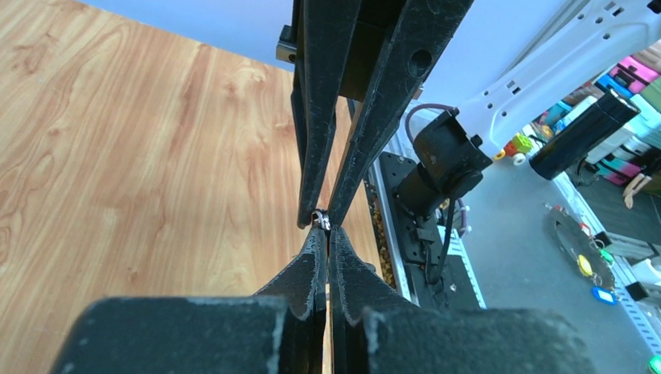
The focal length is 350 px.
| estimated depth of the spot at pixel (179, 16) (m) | 0.59 |
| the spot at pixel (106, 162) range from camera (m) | 0.36 |
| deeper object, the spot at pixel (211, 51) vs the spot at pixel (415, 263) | spot at pixel (211, 51) |
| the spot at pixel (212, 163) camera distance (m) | 0.42 |
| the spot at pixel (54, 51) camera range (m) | 0.42 |
